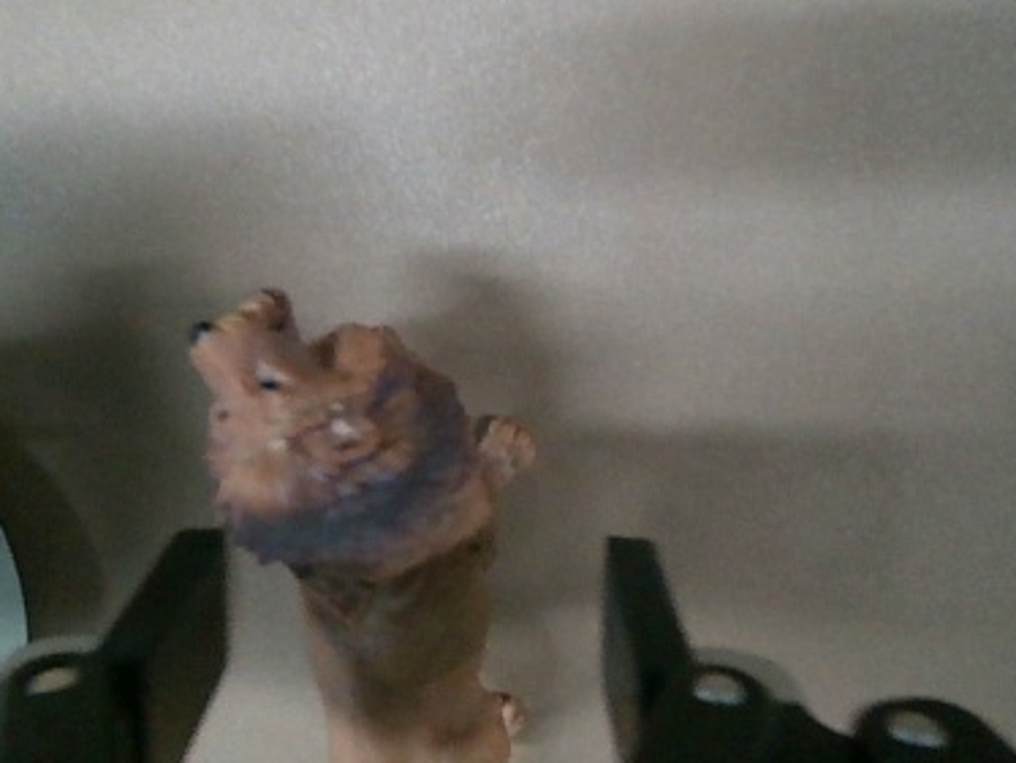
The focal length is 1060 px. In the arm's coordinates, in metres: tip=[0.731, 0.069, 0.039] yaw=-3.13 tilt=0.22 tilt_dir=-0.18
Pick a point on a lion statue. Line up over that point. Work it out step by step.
Lion statue: at (370, 579)
Spot straight below the gripper: (412, 629)
Offset right in the image ≈ 0.001 m
Offset up in the image ≈ 0.016 m
Image right, in the arm's axes = (cos(yaw), sin(yaw)) = (cos(-3.13), sin(-3.13)) = (-1.000, -0.012)
Image up, in the arm's axes = (-sin(yaw), cos(yaw)) = (0.012, -1.000)
Move = offset right · image right + offset up · image up = 0.001 · (-1.000, -0.012) + 0.016 · (0.012, -1.000) = (-0.001, -0.016) m
New position = tip + move = (0.731, 0.069) + (-0.001, -0.016) = (0.730, 0.053) m
Length of the move = √((-0.001)² + (-0.016)²) = 0.016 m
Lined up before moving (within 0.02 m)? 0.016 < 0.02, so yes
